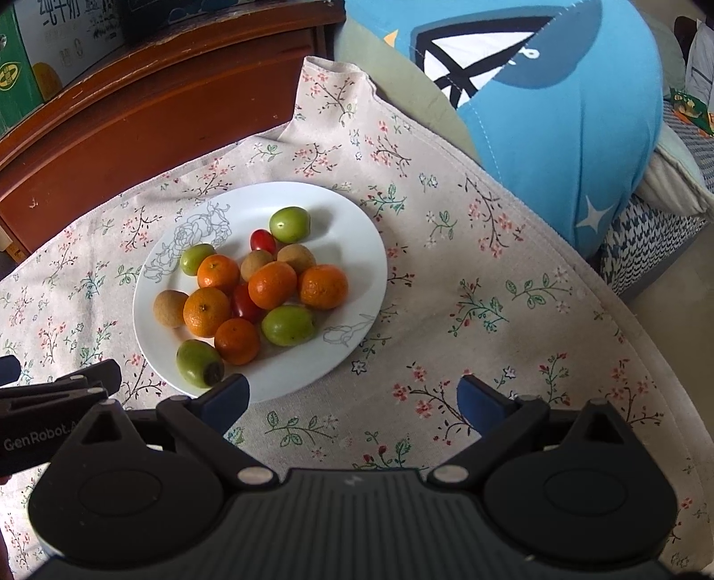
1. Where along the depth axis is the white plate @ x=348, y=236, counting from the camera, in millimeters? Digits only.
263
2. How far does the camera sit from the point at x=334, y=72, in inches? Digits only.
10
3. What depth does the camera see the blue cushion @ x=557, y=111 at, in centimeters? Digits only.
12
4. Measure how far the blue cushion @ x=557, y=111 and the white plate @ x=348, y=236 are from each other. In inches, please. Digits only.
7
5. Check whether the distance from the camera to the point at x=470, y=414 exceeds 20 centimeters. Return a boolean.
False
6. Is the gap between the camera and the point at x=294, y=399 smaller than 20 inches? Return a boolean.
True
